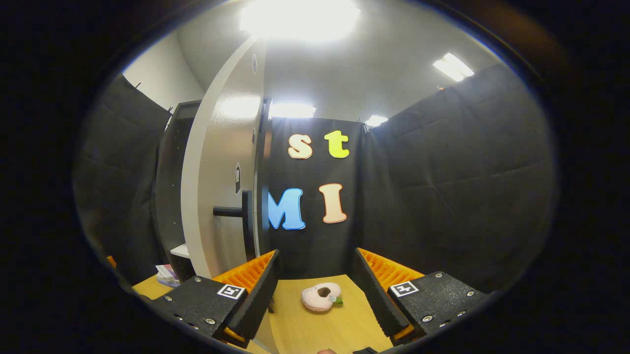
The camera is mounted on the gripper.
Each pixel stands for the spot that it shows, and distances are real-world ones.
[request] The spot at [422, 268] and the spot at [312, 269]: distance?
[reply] about 646 mm
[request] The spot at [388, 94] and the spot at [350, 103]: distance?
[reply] about 685 mm
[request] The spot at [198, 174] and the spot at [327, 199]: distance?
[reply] about 904 mm
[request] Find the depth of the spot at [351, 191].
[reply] about 999 mm
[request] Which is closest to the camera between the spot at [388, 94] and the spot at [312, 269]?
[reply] the spot at [312, 269]
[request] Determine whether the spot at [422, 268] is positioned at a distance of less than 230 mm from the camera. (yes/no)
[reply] no
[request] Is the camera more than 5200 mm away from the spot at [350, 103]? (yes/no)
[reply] no
